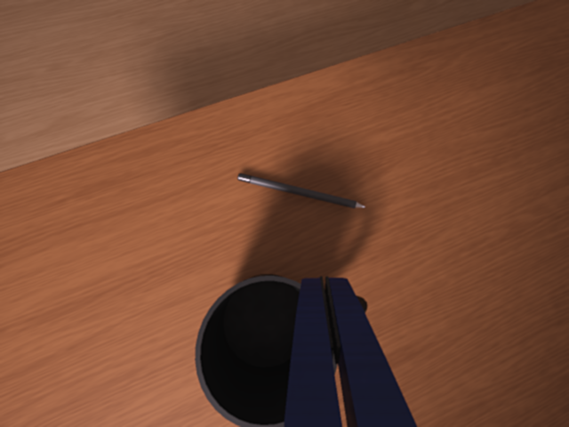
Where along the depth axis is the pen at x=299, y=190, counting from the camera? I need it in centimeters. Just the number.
27.7
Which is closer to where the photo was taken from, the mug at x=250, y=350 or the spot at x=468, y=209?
mug at x=250, y=350
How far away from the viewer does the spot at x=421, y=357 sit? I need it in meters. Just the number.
0.260
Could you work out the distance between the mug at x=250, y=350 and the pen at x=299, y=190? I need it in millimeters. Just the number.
159
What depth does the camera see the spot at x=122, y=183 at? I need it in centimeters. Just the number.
27.3
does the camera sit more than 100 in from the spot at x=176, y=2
no
